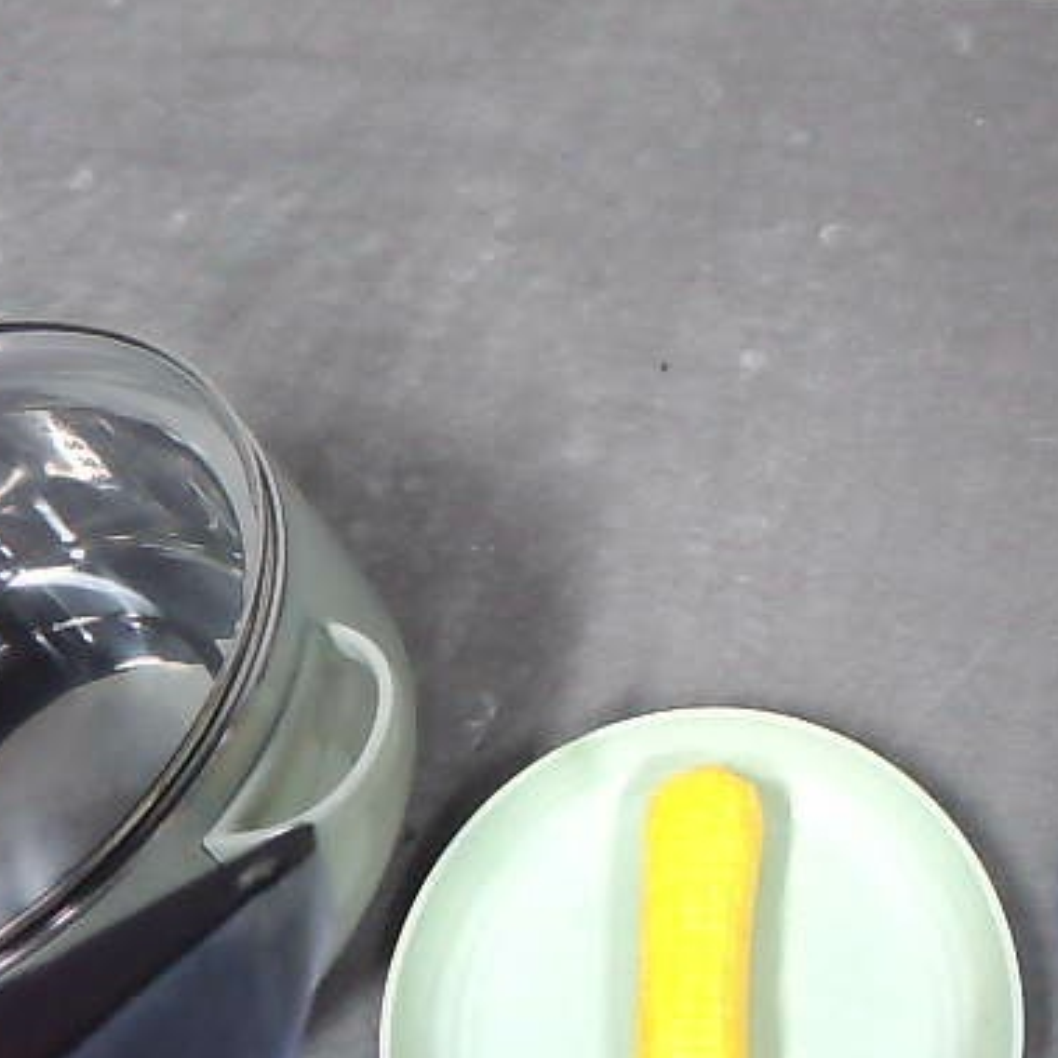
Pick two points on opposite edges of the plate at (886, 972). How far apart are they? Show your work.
True span ≈ 19.9 cm
Edges: (386, 997), (1020, 997)
Span in the image = 1020 - 386 = 634 px
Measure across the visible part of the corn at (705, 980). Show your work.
True span ≈ 3.3 cm
Edges: (640, 977), (749, 983)
Span in the image = √((749 - 640)² + (983 - 977)²) = 109 px
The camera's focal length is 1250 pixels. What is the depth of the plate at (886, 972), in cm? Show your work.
Distance = focal length · true span / span in the image = 1250 · 19.9 / 634 = 39.2 cm
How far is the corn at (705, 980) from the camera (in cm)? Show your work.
Distance = focal length · true span / span in the image = 1250 · 3.3 / 109 = 37.8 cm
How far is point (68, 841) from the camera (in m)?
0.467
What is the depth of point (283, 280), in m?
0.631
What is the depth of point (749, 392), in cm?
55.3
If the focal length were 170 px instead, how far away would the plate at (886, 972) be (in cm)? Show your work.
Distance = focal length · true span / span in the image = 170 · 19.9 / 634 = 5.3 cm
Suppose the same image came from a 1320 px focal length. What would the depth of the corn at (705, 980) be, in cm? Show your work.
Distance = focal length · true span / span in the image = 1320 · 3.3 / 109 = 40.0 cm
